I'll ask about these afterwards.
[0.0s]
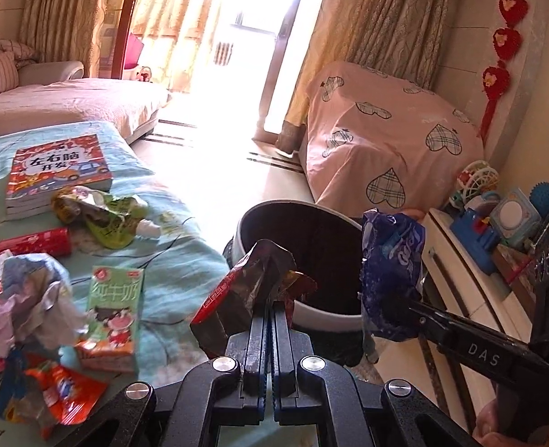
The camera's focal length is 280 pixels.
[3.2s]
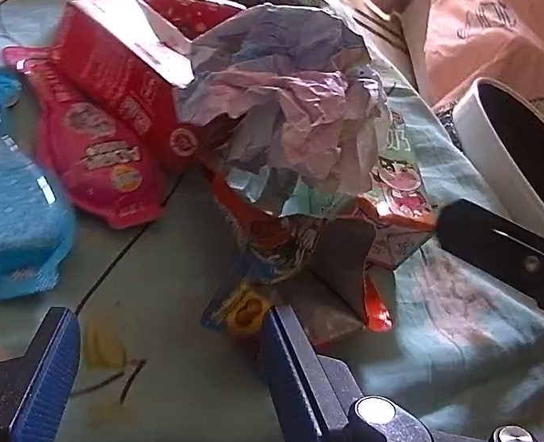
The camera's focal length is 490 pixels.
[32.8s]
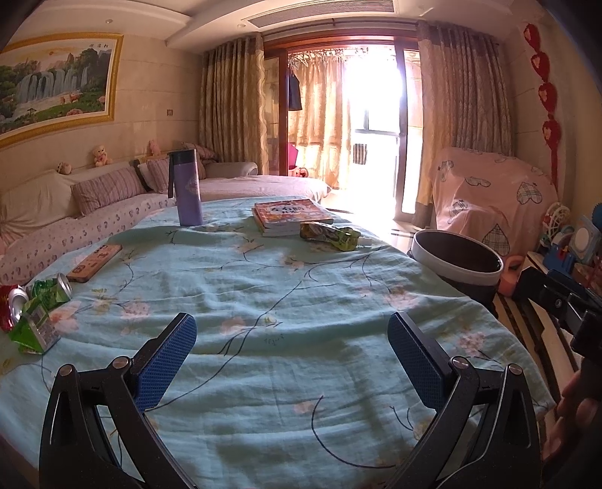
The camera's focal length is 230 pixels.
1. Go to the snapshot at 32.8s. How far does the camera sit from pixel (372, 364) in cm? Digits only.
19.0
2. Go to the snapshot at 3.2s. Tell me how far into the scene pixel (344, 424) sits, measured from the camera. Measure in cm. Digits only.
8.2
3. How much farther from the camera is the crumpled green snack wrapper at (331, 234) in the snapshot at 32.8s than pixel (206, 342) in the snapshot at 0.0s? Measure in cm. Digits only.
33.7
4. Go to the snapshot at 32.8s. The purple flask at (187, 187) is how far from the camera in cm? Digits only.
49.8
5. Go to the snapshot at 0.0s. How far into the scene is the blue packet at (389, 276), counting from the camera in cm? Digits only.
20.0
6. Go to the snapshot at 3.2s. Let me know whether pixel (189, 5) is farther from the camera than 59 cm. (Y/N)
N.
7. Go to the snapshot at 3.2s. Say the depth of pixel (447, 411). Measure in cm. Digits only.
19.1
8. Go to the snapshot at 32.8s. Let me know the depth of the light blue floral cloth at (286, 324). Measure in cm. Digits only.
25.0
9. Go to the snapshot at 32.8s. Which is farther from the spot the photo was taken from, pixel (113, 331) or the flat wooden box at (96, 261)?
flat wooden box at (96, 261)
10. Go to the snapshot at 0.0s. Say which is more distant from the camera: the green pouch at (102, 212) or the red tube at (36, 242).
green pouch
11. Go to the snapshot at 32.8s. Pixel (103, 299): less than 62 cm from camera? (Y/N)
Y.
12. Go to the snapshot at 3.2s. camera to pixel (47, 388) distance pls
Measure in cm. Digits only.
8.5
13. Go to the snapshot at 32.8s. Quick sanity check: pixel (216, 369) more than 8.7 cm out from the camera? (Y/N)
Y.
